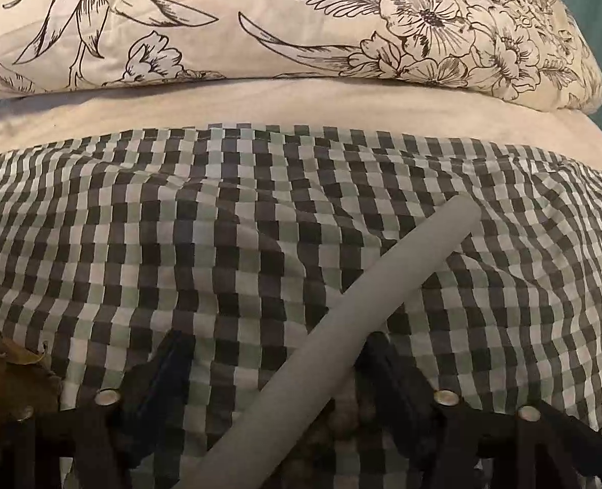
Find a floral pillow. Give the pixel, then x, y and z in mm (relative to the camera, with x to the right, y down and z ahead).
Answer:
[236, 9], at (-43, -175, 181)

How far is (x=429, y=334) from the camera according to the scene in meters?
0.12

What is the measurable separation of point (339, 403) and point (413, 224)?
9.6 cm

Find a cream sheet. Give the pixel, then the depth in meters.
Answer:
[236, 110], 0.206 meters

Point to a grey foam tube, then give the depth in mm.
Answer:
[415, 263], 134 mm

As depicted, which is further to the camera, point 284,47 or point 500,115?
point 500,115

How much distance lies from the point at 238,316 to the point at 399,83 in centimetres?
25.9

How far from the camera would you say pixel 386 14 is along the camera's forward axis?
7.90 inches

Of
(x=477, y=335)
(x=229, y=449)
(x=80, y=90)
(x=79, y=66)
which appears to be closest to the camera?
(x=229, y=449)

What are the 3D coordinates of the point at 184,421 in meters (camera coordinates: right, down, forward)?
(-0.040, 0.063, 0.093)

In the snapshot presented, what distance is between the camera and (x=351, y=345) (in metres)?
0.11

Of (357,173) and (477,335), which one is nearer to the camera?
(477,335)

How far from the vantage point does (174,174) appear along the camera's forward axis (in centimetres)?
16.0

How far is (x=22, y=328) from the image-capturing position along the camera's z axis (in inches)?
3.96

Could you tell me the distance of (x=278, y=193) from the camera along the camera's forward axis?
156 mm

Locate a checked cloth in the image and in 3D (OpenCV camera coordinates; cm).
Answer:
(134, 238), at (-7.7, -0.3, 13.2)

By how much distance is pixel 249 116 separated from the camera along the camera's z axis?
20.2cm

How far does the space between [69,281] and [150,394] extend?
0.290ft

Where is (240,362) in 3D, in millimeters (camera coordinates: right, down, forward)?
(-22, 43, 108)

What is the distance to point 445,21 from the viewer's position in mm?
210

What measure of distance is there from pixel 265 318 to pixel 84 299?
0.08 m
